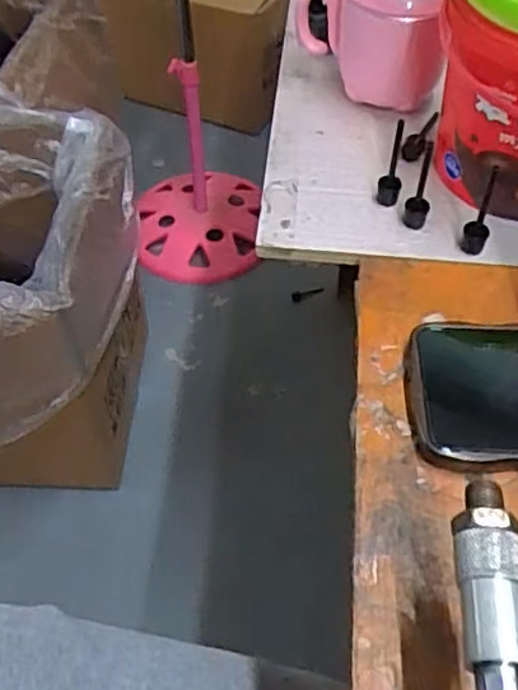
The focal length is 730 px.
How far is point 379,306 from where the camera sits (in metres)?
0.416

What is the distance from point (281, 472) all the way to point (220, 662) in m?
0.611

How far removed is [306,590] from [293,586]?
19 mm

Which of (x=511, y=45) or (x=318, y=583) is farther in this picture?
(x=318, y=583)

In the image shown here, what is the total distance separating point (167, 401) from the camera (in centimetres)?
125.6

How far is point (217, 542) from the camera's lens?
112.1 cm

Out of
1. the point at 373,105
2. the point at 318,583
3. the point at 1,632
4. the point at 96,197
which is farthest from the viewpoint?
the point at 318,583

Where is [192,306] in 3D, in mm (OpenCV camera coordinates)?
(-124, -74, 1356)

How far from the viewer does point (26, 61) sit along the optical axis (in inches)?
43.58

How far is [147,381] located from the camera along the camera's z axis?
1275 millimetres

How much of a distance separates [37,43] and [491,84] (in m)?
0.924

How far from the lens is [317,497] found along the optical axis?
1.125m

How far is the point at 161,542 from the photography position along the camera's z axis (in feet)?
3.716

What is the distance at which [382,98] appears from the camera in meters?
0.522

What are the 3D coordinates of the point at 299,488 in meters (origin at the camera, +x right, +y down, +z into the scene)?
(0.061, 0.211, 1.138)

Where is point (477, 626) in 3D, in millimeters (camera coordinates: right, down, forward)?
(70, 89, 249)

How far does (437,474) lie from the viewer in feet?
1.167

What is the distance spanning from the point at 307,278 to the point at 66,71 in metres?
0.555

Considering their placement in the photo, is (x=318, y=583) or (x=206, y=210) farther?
(x=206, y=210)

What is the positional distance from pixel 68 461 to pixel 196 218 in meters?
0.546

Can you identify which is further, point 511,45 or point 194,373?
point 194,373

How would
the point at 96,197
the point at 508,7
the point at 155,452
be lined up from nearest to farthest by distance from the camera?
the point at 508,7
the point at 96,197
the point at 155,452

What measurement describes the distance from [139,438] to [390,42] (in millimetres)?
873
